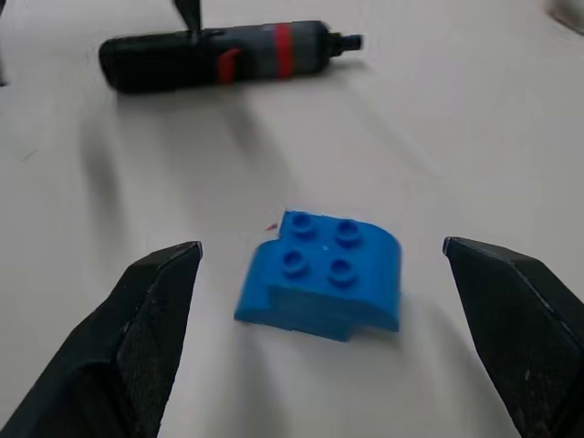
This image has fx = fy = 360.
[request] Estimate the real-world distance between the electric screwdriver at (x=227, y=57) and the spot at (x=293, y=81). In cm, please. No need to be exact.
[reply] 5
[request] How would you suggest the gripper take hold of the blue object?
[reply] Squeeze it gently by opposite sides.
[request] Estimate the distance that separates the spot at (x=425, y=400) and the spot at (x=267, y=403). In cm, please. No need to be exact.
[reply] 5
[request] Is the gap between the camera and the electric screwdriver at (x=227, y=57) smaller than 40 cm?
[reply] Yes
[request] Could you check which is nearer to the camera, the spot at (x=267, y=65) or the spot at (x=272, y=156)?
[reply] spot at (x=272, y=156)
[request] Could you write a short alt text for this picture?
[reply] A blue studded toy brick sits on a pale surface between two dark gripper fingers, with a black and grey red-banded tool behind it.
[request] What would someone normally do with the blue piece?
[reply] It is a toy piece that snaps together with others for building things.
